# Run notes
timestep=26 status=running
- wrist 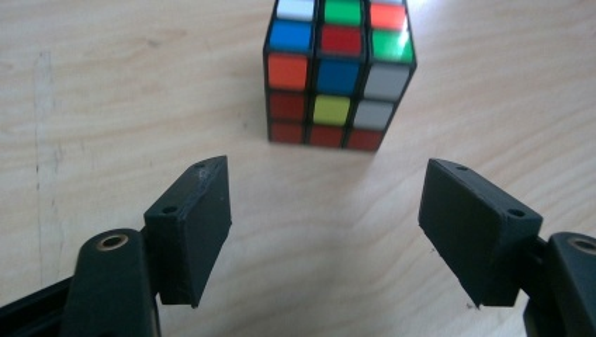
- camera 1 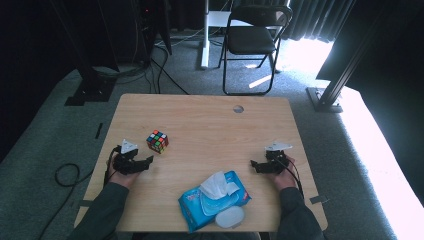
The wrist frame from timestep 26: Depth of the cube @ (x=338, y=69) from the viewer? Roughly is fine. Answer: around 11 cm
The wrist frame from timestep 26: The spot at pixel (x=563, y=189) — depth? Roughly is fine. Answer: around 15 cm
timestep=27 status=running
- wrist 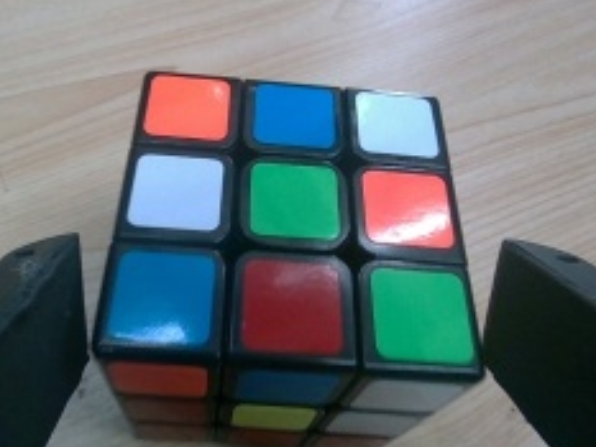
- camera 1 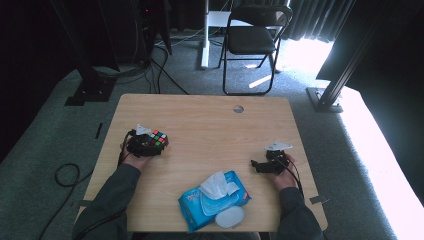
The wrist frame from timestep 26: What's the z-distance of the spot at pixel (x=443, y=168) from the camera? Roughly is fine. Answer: around 9 cm
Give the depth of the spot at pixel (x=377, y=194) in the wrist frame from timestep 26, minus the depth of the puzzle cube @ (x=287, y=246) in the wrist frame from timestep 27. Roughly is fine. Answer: 6 cm
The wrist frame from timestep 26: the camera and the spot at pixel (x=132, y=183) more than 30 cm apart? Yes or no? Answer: no
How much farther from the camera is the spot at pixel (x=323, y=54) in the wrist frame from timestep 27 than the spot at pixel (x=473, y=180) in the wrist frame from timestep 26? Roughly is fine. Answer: 11 cm
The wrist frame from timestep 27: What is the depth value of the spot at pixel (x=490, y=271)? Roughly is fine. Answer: around 16 cm
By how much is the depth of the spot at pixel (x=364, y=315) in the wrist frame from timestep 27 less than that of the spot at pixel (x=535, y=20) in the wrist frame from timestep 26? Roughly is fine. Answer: 15 cm
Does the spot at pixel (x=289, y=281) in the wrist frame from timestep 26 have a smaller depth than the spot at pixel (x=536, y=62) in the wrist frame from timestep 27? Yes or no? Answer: yes
